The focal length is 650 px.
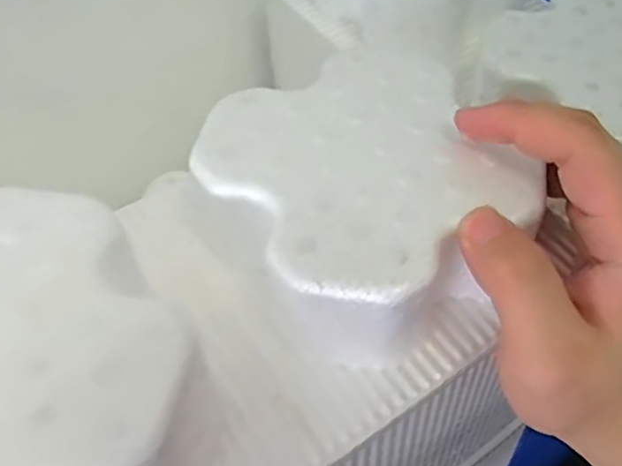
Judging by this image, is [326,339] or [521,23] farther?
[521,23]

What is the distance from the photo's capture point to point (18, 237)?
228 mm

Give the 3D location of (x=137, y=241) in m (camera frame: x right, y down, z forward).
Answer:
(-0.070, 0.004, 0.291)

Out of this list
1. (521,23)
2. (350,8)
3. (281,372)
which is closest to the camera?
(281,372)

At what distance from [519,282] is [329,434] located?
8.7 centimetres

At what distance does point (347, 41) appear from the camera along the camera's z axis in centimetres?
40.3

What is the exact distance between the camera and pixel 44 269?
22.0 cm

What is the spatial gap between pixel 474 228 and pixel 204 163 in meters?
0.101

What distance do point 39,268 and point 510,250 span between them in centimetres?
14.8

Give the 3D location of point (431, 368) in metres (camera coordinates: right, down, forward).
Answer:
(0.047, 0.052, 0.242)

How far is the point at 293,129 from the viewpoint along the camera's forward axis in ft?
0.840

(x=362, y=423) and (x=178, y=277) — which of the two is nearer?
(x=362, y=423)

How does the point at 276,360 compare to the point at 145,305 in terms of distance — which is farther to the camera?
the point at 276,360

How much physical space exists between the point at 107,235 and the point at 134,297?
0.030 metres

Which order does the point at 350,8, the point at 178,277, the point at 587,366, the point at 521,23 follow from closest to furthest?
the point at 587,366 → the point at 178,277 → the point at 521,23 → the point at 350,8

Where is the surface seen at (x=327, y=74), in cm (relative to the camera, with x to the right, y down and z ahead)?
(0.9, -6.6, 27.8)

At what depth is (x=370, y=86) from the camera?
0.888 feet

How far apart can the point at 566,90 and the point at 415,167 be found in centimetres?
10.5

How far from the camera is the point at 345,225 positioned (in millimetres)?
225

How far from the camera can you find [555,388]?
0.201 metres

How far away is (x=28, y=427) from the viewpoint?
185mm

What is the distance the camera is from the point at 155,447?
0.183 metres

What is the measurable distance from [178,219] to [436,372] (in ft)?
0.428
